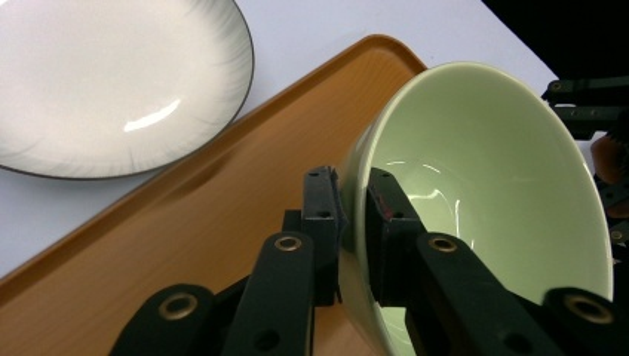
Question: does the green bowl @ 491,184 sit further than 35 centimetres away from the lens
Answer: no

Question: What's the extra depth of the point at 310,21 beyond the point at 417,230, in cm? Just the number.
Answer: 21.0

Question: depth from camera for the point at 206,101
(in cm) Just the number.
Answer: 21.8

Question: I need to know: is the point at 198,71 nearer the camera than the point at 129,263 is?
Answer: no

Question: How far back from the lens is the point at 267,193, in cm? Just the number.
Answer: 21.8

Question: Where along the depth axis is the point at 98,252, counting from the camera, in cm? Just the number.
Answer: 17.3

